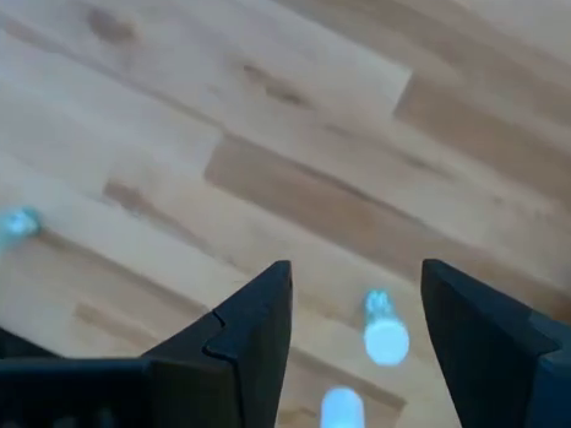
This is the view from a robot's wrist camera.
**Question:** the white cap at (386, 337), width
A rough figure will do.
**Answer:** 26 mm

